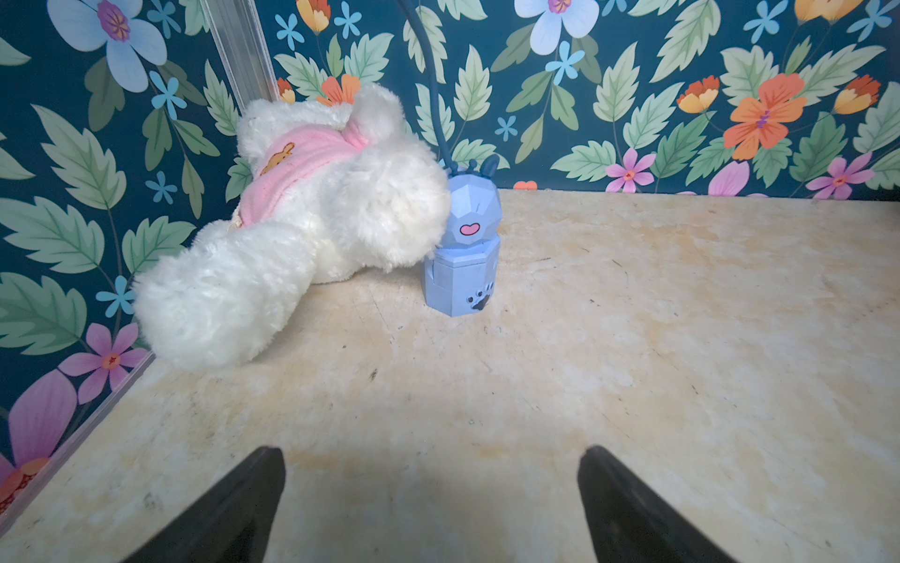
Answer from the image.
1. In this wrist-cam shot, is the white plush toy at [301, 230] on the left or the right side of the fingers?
Left.
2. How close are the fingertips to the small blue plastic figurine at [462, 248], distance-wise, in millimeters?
About 145 mm.
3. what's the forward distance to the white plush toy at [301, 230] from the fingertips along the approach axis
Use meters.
About 0.154 m.
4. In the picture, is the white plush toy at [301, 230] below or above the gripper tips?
Above.
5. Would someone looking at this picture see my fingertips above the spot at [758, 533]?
Yes.
